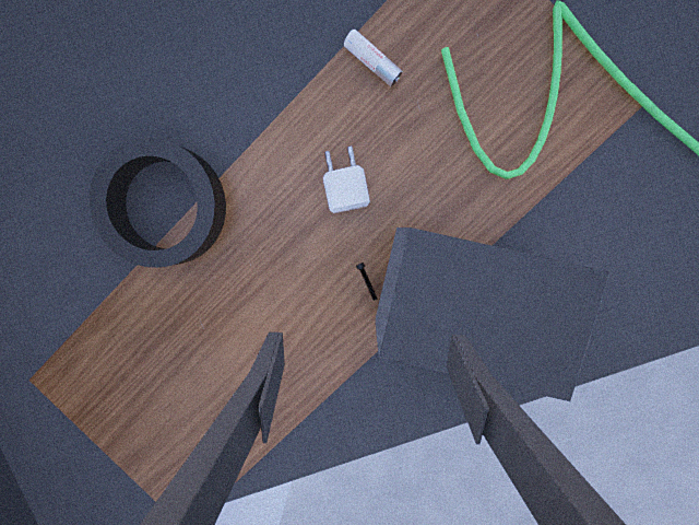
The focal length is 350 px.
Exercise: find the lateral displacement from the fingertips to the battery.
0.014 metres to the right, approximately.

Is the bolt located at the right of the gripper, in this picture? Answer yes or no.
Yes

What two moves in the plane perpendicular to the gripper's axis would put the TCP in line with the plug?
Shift 0.008 metres to the left and 0.026 metres up.

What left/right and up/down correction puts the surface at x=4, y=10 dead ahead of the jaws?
It needs 0.299 metres to the left and 0.157 metres up.

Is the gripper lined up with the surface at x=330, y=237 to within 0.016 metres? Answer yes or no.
No

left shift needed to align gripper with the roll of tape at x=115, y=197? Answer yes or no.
Yes

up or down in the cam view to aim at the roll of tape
It has to go up to point at the roll of tape.

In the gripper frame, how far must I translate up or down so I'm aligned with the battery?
That's 0.117 metres up, gripper frame.

